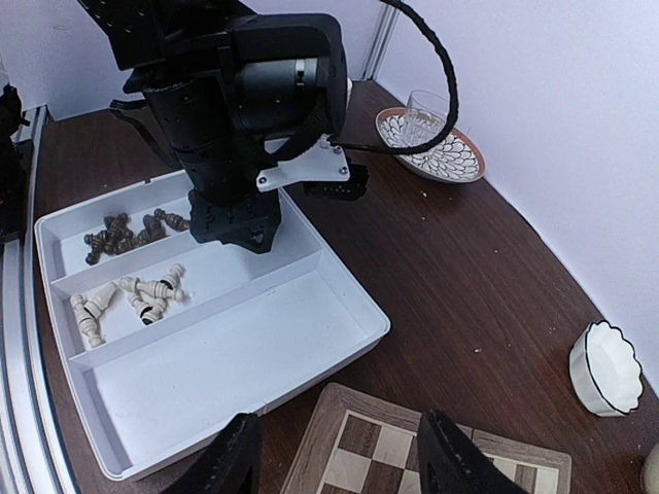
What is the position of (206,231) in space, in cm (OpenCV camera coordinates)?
(-9.4, -1.0, 24.5)

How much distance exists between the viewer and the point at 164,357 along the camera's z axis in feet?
0.883

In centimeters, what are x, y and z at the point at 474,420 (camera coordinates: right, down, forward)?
(14.2, 17.9, 30.6)

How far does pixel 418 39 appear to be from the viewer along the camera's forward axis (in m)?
0.662

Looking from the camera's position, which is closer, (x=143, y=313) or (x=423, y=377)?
(x=143, y=313)

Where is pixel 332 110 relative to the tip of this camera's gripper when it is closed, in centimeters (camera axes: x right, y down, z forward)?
(-0.3, -12.3, 8.0)

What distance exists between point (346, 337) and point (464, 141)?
0.463 m

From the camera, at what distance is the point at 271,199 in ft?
0.849

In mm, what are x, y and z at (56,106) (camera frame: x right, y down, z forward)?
(-495, -245, 450)

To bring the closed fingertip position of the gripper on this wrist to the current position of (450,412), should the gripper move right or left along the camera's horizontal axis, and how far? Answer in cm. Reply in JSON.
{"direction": "right", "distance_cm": 11.3}

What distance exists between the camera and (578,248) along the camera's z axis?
50.5 cm

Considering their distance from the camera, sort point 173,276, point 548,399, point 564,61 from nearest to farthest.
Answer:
point 173,276, point 548,399, point 564,61

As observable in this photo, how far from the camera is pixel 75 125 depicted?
42.9cm

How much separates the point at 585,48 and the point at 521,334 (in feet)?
1.499

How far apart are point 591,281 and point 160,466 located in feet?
2.149

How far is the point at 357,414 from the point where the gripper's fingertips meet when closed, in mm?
192

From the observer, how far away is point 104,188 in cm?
36.9

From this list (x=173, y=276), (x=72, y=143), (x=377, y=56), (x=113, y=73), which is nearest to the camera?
(x=173, y=276)

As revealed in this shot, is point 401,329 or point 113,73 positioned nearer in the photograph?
point 401,329

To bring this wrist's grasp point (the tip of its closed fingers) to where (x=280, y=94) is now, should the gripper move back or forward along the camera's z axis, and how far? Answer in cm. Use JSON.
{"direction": "forward", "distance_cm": 7.5}

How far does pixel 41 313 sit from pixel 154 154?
0.852ft

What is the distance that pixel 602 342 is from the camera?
1.290ft

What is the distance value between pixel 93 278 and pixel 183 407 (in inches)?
5.87

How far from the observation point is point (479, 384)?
1.094ft

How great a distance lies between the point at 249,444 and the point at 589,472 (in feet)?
1.455

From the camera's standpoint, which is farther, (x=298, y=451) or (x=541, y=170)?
(x=541, y=170)

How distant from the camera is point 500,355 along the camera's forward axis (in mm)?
364
